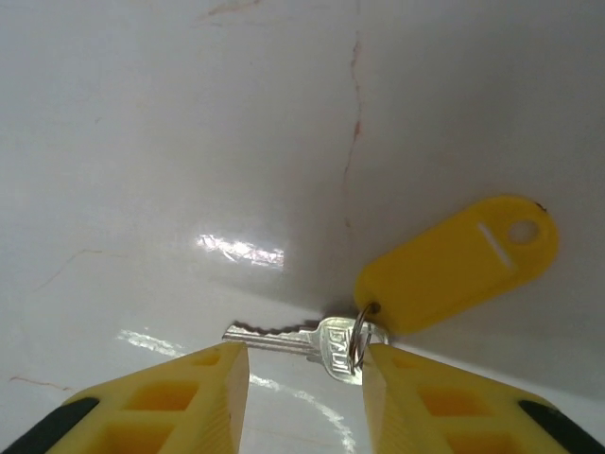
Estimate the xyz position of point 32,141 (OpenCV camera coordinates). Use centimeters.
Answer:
(-8.6, -2.8, 11.8)

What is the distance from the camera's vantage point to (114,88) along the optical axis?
0.102 m

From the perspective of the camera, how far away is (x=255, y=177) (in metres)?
0.097

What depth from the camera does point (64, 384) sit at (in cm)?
16.1

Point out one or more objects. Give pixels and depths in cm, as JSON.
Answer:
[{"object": "key", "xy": [312, 341], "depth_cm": 10.9}]

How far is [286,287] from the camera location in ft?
0.347

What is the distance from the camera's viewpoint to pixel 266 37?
0.085 meters

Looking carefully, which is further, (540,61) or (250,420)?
(250,420)

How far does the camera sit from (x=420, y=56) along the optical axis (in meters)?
0.076

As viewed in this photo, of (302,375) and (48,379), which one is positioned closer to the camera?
(302,375)

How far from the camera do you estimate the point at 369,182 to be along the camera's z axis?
8.8cm

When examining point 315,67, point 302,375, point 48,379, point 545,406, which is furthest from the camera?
point 48,379

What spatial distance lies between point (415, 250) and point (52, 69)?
113 millimetres

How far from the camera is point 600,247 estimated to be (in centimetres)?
7.7

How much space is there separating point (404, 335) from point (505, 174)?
0.046 metres

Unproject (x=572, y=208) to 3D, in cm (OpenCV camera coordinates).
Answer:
(5.7, -0.4, 7.7)

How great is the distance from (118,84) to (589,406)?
0.146 m
